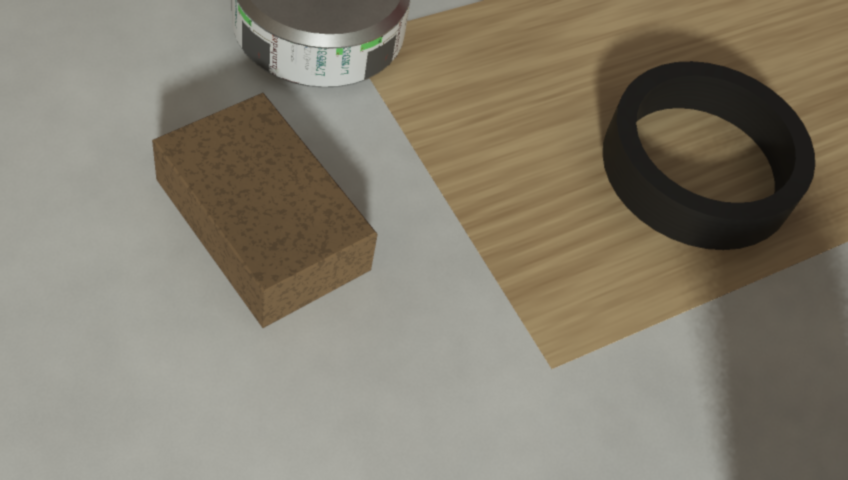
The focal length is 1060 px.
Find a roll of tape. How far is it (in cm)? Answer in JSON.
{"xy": [731, 106], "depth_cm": 52.4}
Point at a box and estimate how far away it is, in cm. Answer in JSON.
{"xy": [264, 208], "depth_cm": 42.8}
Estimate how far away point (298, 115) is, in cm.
49.5
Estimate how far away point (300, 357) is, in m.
0.42
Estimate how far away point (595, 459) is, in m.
0.42
